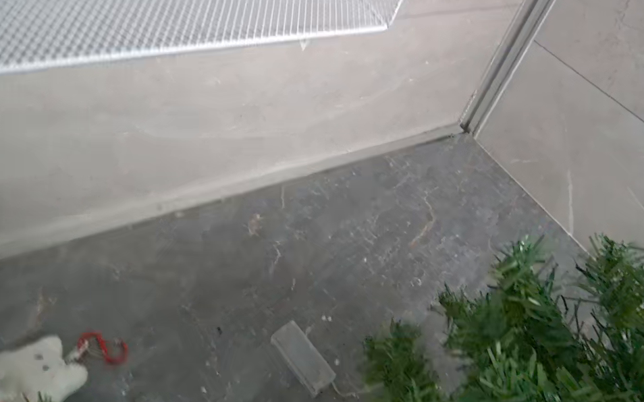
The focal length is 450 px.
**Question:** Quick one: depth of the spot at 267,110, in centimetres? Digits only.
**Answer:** 62.9

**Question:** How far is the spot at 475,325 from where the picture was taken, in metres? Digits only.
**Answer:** 0.304

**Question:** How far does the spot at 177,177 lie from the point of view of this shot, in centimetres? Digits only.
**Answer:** 62.4

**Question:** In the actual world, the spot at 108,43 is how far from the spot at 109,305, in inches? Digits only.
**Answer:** 11.4

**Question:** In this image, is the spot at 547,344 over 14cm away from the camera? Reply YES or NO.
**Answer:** YES

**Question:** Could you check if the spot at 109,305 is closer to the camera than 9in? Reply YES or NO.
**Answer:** NO

